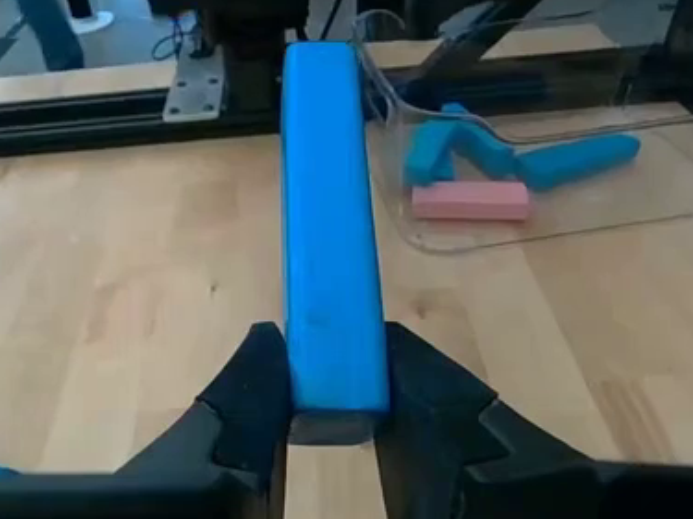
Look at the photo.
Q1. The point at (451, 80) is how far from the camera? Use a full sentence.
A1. Looking through the camera, the point at (451, 80) is about 55.0cm away.

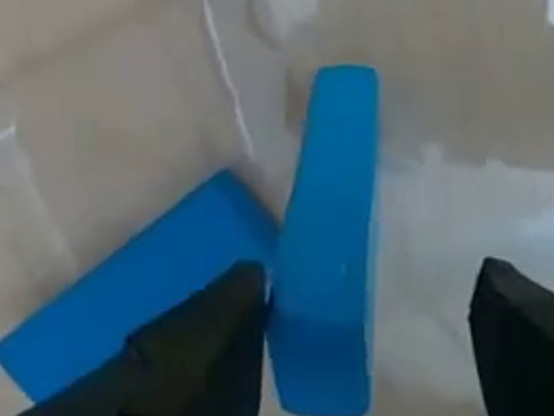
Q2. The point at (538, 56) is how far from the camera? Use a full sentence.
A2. Looking through the camera, the point at (538, 56) is about 15.6cm away.

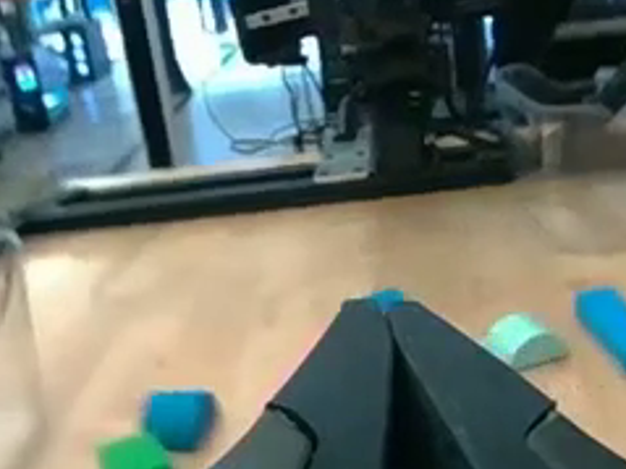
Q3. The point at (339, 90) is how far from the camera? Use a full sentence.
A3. Looking through the camera, the point at (339, 90) is about 76.7cm away.

